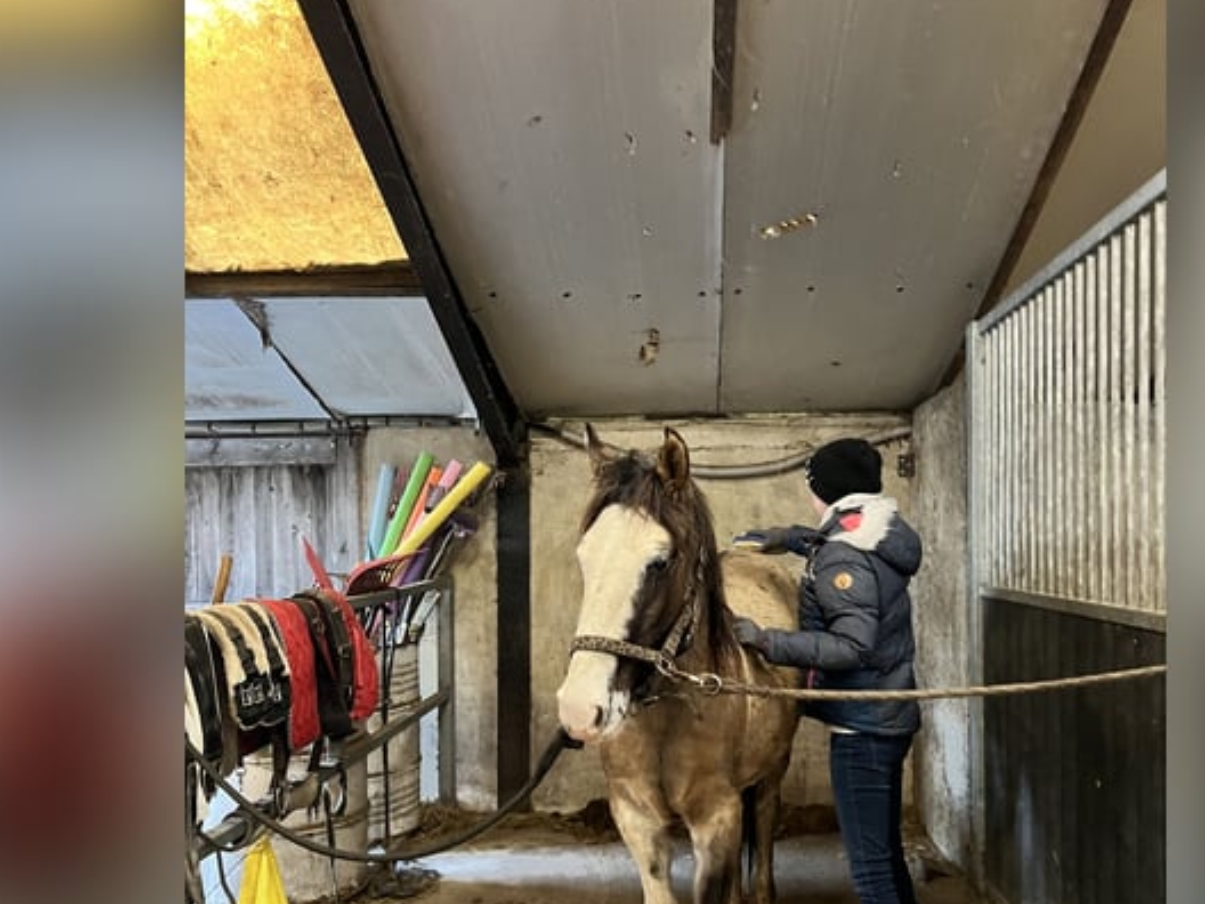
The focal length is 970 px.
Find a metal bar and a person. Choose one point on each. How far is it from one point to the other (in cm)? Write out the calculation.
Metal bar: at (975, 580), depth ~ 340.3 cm
Person: at (861, 731), depth ~ 247.5 cm
Gap across the image ~ 69.0 cm
Depth gap = 340.3 - 247.5 = 92.8 cm
Total distance = sqrt(gap across the image**2 + depth gap**2) = sqrt(69.0**2 + 92.8**2) = 115.6 cm
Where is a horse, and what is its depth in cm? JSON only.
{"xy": [683, 727], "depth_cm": 240.5}
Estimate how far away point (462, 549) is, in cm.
447.2
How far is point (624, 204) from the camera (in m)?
3.05
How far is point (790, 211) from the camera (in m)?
3.07
